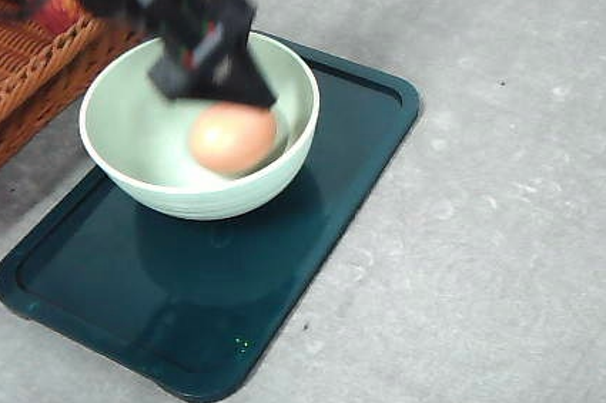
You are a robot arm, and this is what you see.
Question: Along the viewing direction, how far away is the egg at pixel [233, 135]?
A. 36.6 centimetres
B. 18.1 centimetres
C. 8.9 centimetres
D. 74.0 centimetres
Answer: A. 36.6 centimetres

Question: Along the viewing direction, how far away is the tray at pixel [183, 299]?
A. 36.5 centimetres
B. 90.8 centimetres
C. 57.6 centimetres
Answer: A. 36.5 centimetres

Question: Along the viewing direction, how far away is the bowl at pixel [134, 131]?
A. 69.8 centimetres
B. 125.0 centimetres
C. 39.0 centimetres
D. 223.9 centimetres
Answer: C. 39.0 centimetres

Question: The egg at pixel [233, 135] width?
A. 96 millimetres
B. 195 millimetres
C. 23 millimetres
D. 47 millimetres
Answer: D. 47 millimetres

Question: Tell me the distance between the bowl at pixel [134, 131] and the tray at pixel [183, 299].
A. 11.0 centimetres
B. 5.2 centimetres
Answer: A. 11.0 centimetres

